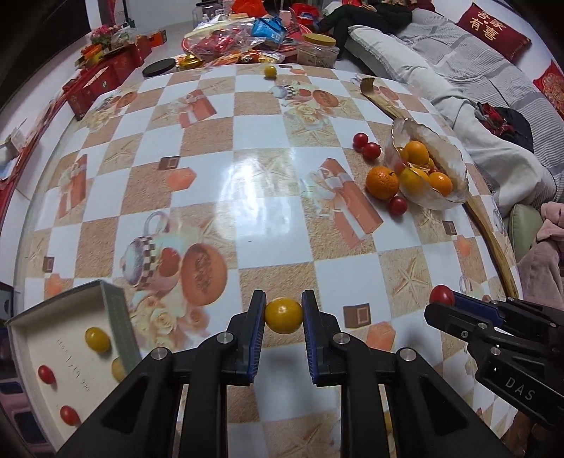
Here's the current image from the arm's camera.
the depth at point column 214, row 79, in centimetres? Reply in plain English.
The z-distance from the camera to point column 214, row 79 is 28.3 cm.
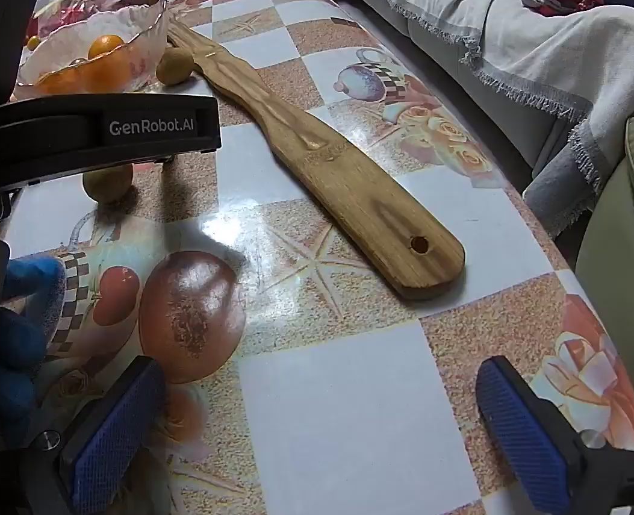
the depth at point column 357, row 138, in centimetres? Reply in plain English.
The z-distance from the camera to point column 357, row 138 is 17.5 cm.
